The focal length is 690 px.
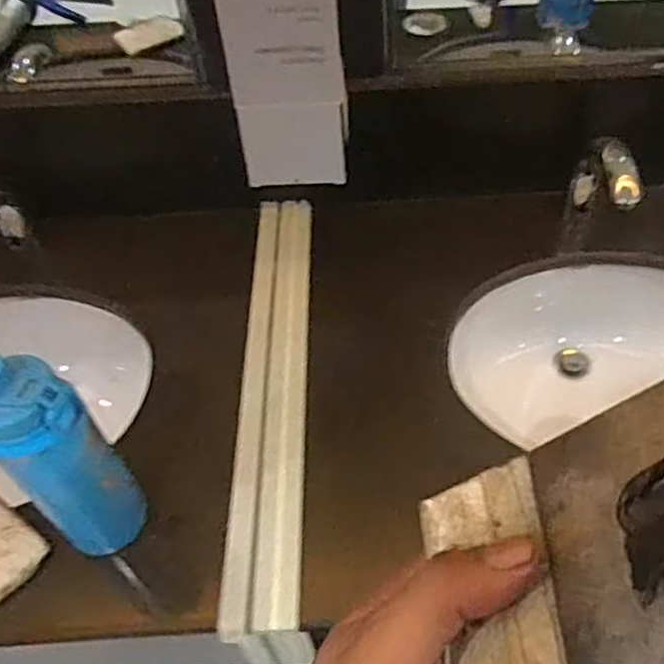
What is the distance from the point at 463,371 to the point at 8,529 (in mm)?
537

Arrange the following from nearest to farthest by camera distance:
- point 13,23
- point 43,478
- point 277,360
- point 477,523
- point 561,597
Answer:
point 561,597, point 477,523, point 43,478, point 277,360, point 13,23

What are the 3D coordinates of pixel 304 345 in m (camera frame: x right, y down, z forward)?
(-0.034, 0.017, 0.885)

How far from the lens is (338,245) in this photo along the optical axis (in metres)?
1.001

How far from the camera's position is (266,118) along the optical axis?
2.559ft

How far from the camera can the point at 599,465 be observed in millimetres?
214

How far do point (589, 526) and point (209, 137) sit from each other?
99.6cm

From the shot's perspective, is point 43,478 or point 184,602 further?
point 184,602

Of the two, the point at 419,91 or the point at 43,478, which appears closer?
the point at 43,478

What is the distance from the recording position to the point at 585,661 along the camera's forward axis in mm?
194

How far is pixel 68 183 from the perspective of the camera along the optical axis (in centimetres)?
102.7

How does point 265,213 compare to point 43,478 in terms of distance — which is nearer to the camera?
point 43,478

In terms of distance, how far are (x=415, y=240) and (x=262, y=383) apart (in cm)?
34.0

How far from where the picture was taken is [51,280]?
106.9 cm

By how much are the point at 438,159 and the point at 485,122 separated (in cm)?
8.8

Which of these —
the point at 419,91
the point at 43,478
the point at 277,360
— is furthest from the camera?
the point at 419,91

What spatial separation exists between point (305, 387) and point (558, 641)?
2.136ft

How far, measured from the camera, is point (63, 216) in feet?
3.444

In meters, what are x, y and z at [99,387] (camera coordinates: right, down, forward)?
(-0.357, 0.084, 1.103)

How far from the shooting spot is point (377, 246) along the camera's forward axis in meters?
1.018

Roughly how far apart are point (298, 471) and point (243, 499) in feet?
0.215

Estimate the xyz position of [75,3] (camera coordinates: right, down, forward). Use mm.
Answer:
(-548, -706, 1483)

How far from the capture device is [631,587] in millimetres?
194
